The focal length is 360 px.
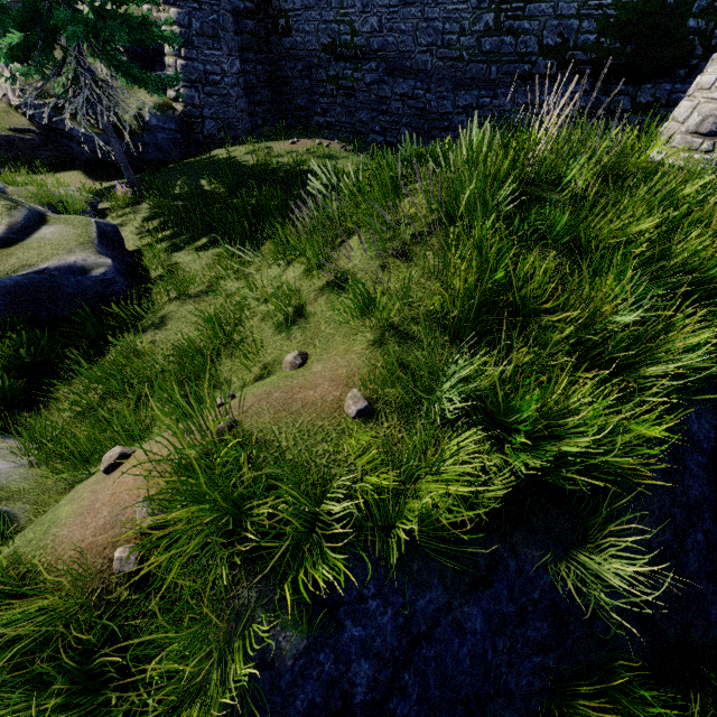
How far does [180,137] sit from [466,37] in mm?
12711

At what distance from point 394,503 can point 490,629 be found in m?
1.60

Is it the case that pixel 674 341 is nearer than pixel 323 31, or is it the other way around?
pixel 674 341

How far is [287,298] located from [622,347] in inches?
161

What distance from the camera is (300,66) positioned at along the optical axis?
17938 mm

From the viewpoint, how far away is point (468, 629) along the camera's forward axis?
9.93 feet

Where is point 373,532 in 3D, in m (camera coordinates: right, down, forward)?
(0.12, 1.39, 2.86)

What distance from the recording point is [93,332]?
7566 millimetres

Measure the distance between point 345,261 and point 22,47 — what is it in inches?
450

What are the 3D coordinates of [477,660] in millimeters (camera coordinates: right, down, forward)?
(1043, 2638, 3133)

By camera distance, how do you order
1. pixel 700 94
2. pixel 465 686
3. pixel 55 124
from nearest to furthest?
1. pixel 465 686
2. pixel 700 94
3. pixel 55 124

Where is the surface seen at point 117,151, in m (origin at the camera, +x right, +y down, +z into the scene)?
(-8.08, -6.91, 11.99)

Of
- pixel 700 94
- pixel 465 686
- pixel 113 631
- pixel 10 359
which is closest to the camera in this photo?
pixel 113 631

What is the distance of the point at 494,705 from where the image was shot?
11.0ft

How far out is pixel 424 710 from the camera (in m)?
3.02

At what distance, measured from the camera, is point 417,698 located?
2.95 metres

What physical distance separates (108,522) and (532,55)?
18745 millimetres

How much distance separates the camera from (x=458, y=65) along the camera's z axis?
48.9 feet

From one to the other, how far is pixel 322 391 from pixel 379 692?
98.2 inches

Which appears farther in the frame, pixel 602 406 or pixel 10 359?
pixel 10 359

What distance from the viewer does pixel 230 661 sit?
2.43 m

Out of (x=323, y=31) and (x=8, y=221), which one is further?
(x=323, y=31)

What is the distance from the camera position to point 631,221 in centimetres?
426
